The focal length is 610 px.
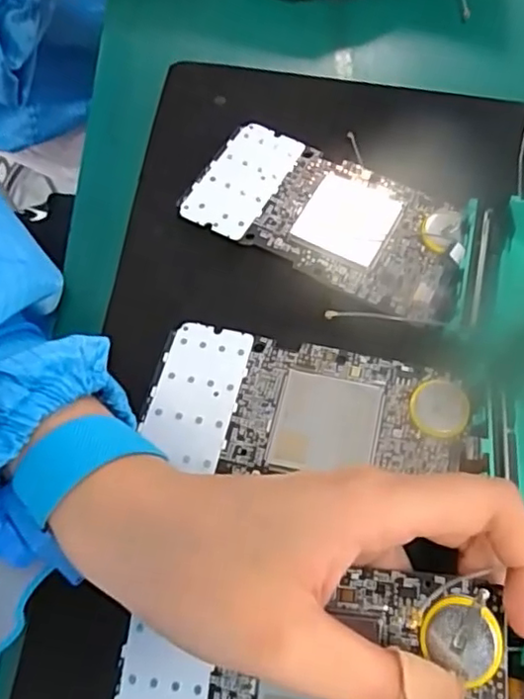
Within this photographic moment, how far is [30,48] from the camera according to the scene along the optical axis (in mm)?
404

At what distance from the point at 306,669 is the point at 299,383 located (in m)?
0.11

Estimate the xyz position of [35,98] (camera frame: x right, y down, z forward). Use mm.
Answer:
(-195, -222, 552)

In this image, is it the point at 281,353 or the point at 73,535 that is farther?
the point at 281,353

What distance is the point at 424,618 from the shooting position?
0.19 meters

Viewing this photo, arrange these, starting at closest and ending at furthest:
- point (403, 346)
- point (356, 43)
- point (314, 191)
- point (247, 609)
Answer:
point (247, 609) → point (403, 346) → point (314, 191) → point (356, 43)

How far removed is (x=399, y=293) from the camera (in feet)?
0.85

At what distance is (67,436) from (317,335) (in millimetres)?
105

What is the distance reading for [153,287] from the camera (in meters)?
0.27

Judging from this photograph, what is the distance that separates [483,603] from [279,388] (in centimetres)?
11.1

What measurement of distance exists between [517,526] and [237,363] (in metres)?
0.13

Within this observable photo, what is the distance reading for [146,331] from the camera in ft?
0.88

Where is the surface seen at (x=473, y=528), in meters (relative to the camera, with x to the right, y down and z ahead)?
(0.060, 0.050, 0.168)

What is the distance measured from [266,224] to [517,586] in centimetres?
18.0

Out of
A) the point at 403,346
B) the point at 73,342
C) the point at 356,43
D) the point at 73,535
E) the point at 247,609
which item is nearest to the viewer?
the point at 247,609

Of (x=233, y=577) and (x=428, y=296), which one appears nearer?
(x=233, y=577)

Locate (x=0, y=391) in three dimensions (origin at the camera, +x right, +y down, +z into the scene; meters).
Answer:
(-0.079, 0.012, 0.204)

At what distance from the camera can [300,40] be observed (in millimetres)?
352

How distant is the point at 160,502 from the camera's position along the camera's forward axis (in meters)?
0.19

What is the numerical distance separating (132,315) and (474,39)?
26.4 cm

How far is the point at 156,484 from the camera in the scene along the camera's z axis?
0.19 meters

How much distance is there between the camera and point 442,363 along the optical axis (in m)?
0.25

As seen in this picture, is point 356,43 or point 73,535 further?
point 356,43
